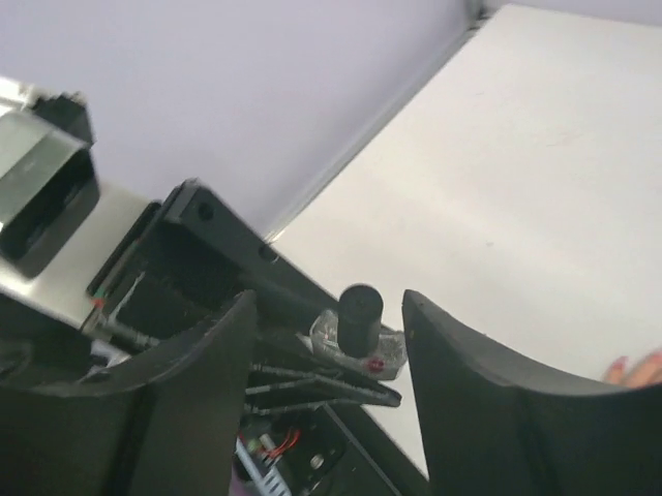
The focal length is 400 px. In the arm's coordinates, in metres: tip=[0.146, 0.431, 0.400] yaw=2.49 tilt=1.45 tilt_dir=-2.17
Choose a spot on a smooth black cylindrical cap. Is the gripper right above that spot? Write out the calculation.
Smooth black cylindrical cap: at (362, 304)
Spot straight below the gripper: (466, 436)
Gap right in the picture ~ 0.015 m, after correcting for the viewing angle (in raw pixels, the point is left of the landing spot)
Gap up in the picture ~ -0.007 m, after correcting for the viewing angle (in raw pixels, the point is above the landing spot)
Picture right, in the arm's axes = (cos(yaw), sin(yaw)) = (cos(2.49), sin(2.49)) = (-0.795, 0.606)
Picture up, in the arm's axes = (-sin(yaw), cos(yaw)) = (-0.606, -0.795)
Move = gap right * picture right + gap up * picture up = 0.015 * (-0.795, 0.606) + (-0.007) * (-0.606, -0.795) = (-0.008, 0.015) m
Goal = tip + move = (0.146, 0.431) + (-0.008, 0.015) = (0.138, 0.446) m
Distance to move = sqrt((-0.008)**2 + 0.015**2) = 0.017 m
Lined up (within 0.02 m)? 0.017 < 0.02, so yes
